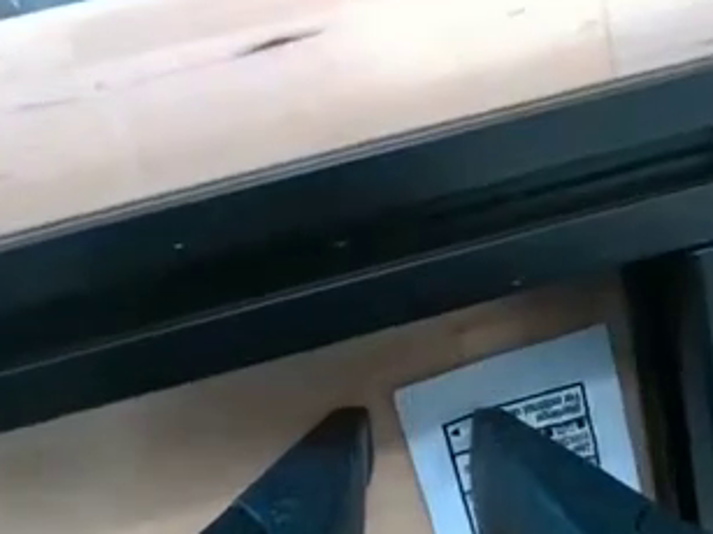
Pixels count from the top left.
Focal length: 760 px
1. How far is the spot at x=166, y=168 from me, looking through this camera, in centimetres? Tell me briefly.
The camera is separated from the spot at x=166, y=168 by 9.2 cm.
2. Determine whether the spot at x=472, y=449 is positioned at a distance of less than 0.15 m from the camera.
Yes
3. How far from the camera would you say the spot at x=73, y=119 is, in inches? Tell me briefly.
Looking through the camera, the spot at x=73, y=119 is about 3.5 in away.
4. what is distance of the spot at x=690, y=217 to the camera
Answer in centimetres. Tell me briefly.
The distance between the lens and the spot at x=690, y=217 is 8.6 cm.
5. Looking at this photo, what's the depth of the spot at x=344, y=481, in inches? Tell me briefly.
Looking through the camera, the spot at x=344, y=481 is about 3.2 in away.
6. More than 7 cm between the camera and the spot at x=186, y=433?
Yes
